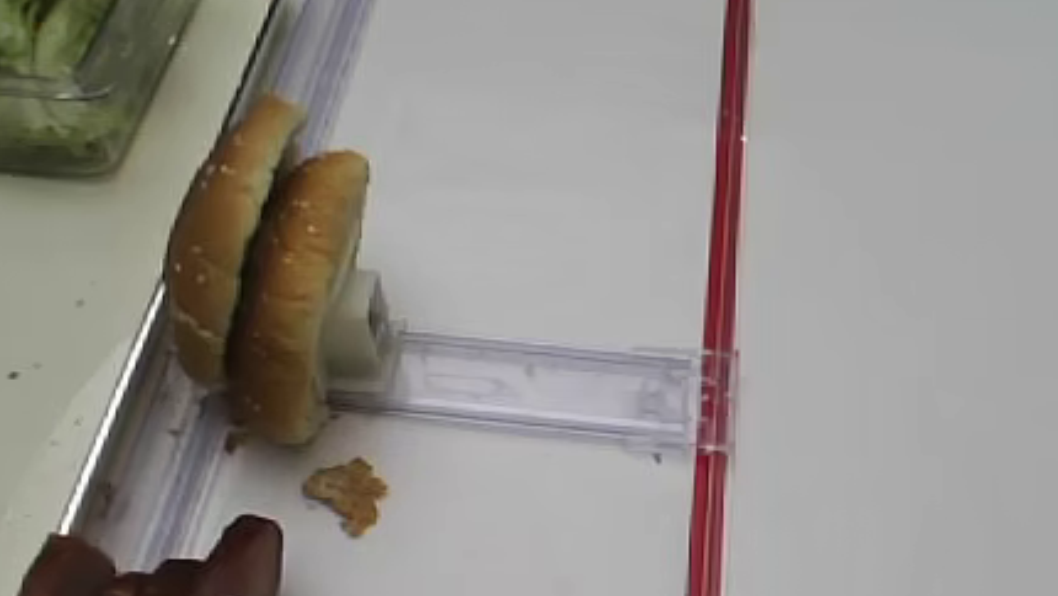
- the depth at the crumb (centimeters)? Tell me briefly.
- The depth of the crumb is 38 cm.
- Does the width of the crumb exceed 5 cm?
- no
